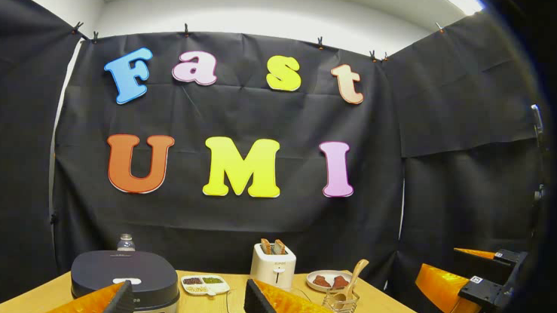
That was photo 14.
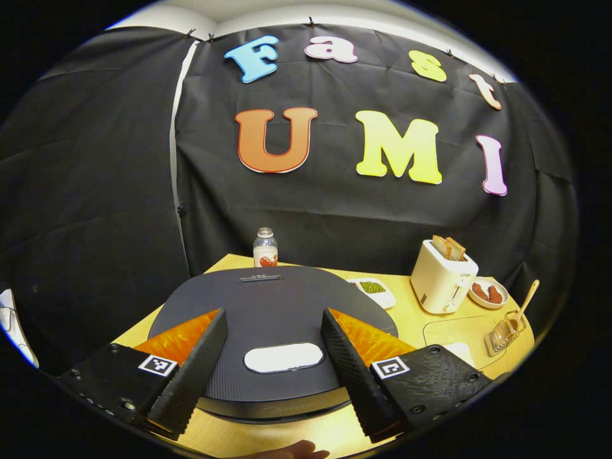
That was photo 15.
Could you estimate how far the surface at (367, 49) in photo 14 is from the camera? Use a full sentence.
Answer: Looking through the camera, the surface at (367, 49) in photo 14 is about 130.0 centimeters away.
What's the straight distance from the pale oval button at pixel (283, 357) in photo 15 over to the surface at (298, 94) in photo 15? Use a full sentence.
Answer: The distance of the pale oval button at pixel (283, 357) in photo 15 from the surface at (298, 94) in photo 15 is about 81.4 centimeters.
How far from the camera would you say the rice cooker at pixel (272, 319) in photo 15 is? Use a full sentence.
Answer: The rice cooker at pixel (272, 319) in photo 15 appears at a camera distance of 15.6 centimeters.
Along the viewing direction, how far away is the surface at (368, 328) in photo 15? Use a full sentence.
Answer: The z-distance from the camera to the surface at (368, 328) in photo 15 is 11.3 centimeters.
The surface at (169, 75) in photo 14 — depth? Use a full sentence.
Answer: The estimated depth of the surface at (169, 75) in photo 14 from the camera is 101.2 centimeters.
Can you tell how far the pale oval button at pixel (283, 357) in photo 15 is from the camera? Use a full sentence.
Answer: Seen from the camera, the pale oval button at pixel (283, 357) in photo 15 lies at a depth of 10.8 centimeters.
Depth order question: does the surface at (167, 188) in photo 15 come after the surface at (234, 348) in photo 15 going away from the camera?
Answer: Yes.
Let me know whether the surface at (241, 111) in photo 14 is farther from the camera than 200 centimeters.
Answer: No.
